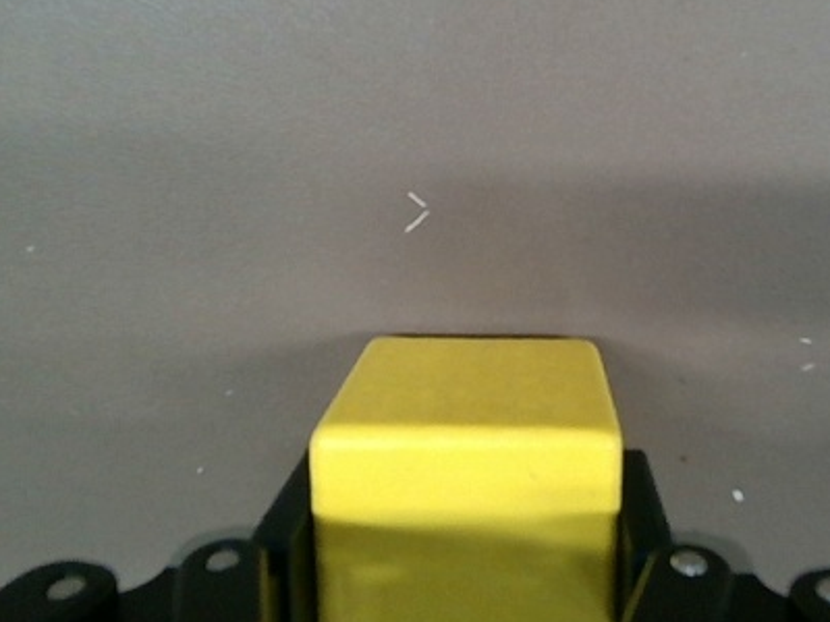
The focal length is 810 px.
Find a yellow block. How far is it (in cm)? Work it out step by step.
Pixel: (461, 453)
Edges: (314, 517), (615, 517)
Span in the image = 615 - 314 = 301 px
Physical span ~ 4.7 cm
Distance = focal length * physical span / span in the image = 810 * 4.7 / 301 = 12.6 cm
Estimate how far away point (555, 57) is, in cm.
16.6
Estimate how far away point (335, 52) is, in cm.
16.5
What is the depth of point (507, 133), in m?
0.169
